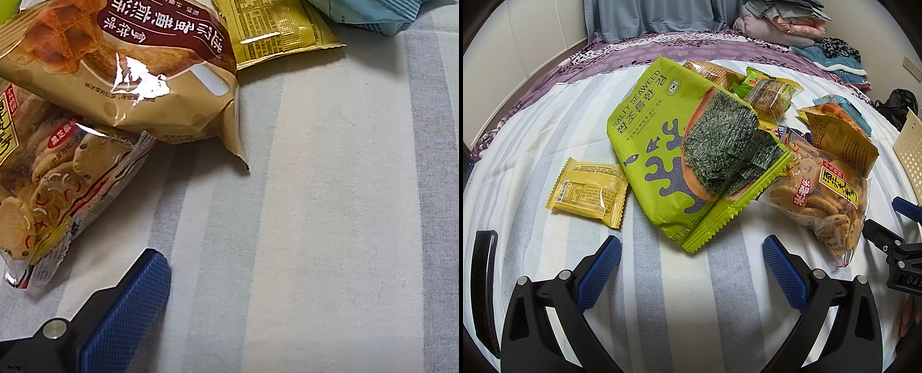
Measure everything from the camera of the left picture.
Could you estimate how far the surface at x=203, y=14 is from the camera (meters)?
0.133 meters.
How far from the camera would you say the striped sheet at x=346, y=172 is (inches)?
4.8 inches.
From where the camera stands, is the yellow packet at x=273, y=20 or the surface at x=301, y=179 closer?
The surface at x=301, y=179.
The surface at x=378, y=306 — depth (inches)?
3.9 inches.
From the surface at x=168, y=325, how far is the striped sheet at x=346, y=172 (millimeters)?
80 millimeters.
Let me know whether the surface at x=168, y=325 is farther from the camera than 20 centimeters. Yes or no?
No.
